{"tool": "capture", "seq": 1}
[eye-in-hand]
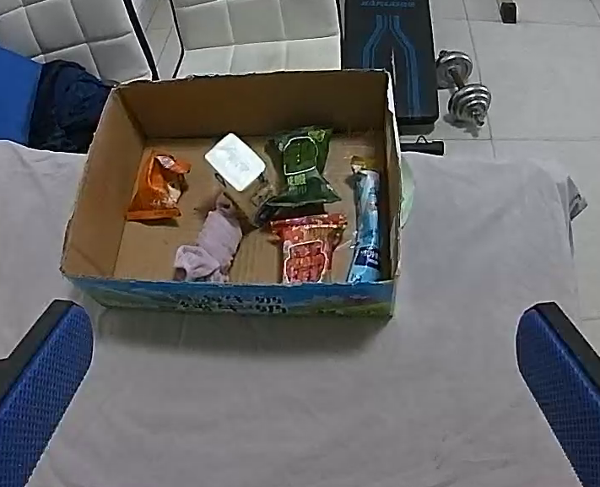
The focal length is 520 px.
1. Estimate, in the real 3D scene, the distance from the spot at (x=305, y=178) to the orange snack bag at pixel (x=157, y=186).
Roughly 6.7 inches.
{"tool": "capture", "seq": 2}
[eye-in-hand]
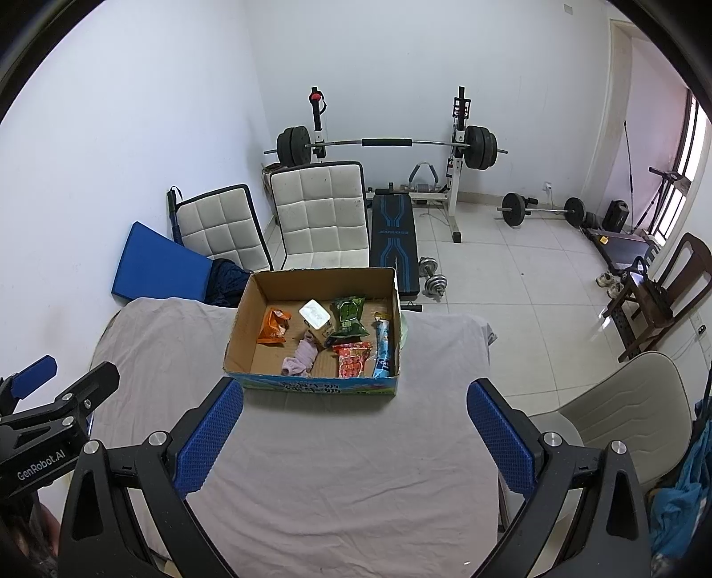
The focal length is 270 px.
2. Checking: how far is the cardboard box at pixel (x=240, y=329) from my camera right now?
Roughly 21.1 inches.
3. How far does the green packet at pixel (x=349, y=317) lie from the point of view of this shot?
Roughly 22.2 inches.
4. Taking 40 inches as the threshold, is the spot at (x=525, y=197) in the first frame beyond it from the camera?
No.
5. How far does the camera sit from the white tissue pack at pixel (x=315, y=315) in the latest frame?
Roughly 20.8 inches.
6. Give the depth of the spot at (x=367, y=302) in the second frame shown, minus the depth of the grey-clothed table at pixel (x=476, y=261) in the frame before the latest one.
4.2 inches.
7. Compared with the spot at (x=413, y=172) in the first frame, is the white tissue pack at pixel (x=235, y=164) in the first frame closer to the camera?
Yes.
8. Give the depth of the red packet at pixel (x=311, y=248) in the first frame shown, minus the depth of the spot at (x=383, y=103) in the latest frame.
-41.8 inches.
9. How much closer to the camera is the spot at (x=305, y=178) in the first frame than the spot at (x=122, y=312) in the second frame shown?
5.0 inches.
